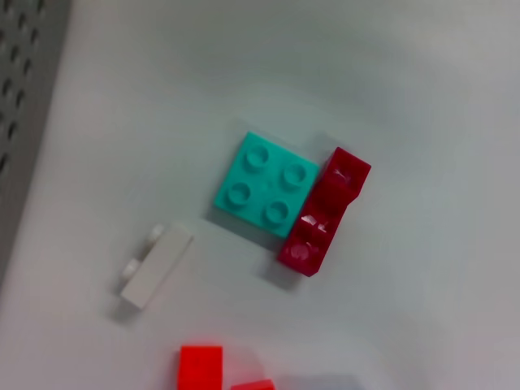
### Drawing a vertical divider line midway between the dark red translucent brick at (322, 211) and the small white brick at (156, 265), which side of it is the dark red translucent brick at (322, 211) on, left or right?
right

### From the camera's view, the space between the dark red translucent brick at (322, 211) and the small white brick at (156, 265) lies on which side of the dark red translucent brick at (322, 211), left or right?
left

